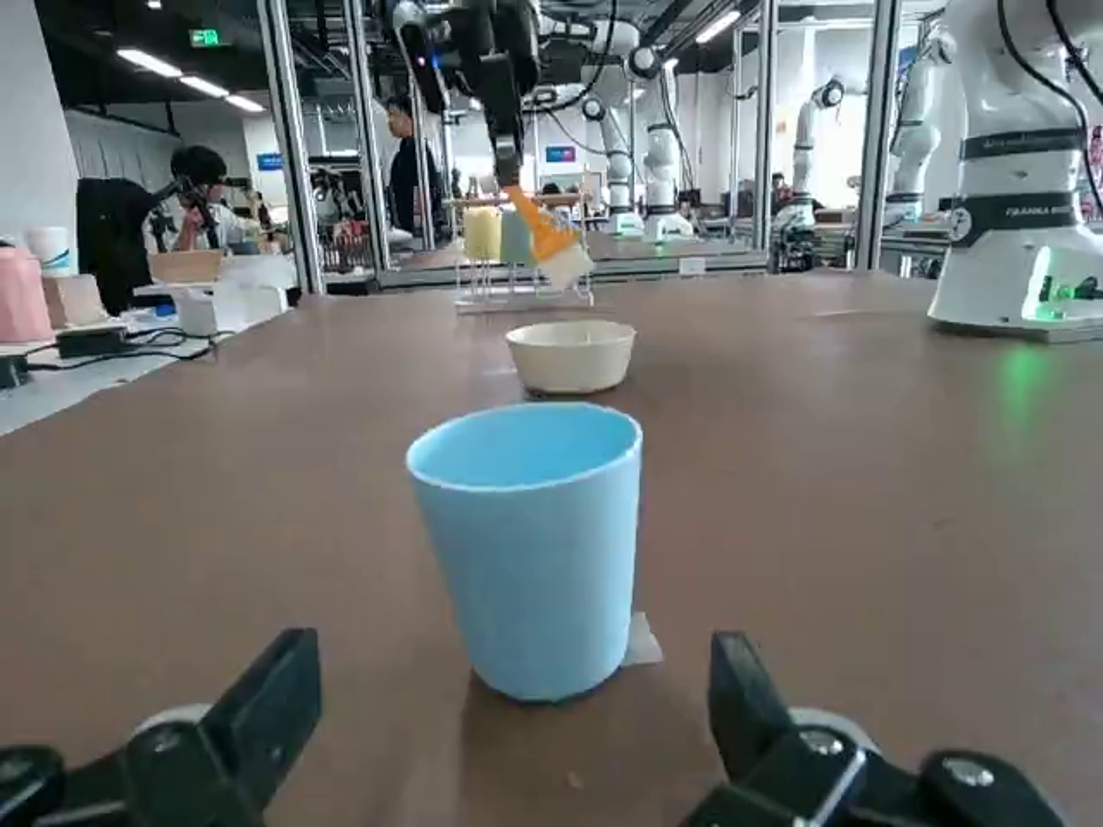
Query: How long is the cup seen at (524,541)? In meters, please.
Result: 0.103 meters
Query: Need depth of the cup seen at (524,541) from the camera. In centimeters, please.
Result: 19.7 centimeters
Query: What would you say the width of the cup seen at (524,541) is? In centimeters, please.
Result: 6.6 centimeters
